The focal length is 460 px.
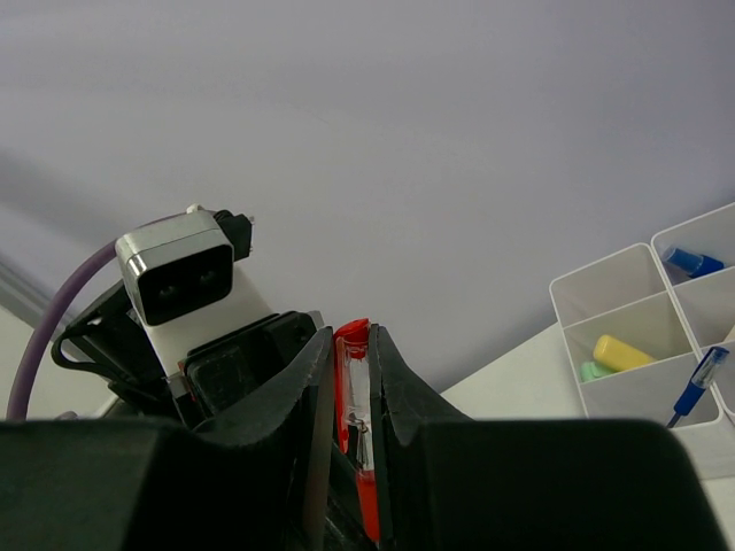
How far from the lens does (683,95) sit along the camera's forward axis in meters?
0.494

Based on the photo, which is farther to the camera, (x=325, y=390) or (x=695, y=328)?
(x=695, y=328)

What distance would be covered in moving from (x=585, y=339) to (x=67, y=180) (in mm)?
630

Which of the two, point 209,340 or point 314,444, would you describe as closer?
point 314,444

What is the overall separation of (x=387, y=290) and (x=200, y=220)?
44.0 centimetres

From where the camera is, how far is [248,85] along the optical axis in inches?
20.06

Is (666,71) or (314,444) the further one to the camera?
(666,71)

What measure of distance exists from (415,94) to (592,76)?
0.631 feet

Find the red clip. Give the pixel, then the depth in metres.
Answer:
(357,346), 0.144 metres

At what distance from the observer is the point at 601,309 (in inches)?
17.60

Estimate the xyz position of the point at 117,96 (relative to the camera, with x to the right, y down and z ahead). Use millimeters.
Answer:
(-294, -212, 523)

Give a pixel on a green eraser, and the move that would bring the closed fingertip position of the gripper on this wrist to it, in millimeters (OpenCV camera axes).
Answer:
(592, 370), offset (201, 61, 248)

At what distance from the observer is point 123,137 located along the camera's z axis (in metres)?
0.542

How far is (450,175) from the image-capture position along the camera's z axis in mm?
545

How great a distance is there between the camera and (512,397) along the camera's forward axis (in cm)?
56.1

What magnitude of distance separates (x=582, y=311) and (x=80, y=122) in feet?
1.994

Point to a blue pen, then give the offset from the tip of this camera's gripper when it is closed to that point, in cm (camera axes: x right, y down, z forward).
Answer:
(697, 387), offset (24.3, 6.0, 17.7)

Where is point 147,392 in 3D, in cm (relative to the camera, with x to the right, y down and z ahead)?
(-13.5, 6.9, 27.5)

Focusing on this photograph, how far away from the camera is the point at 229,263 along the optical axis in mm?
202

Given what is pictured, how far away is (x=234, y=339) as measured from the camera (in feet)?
0.671

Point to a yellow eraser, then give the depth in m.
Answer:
[623,350], 0.375 m
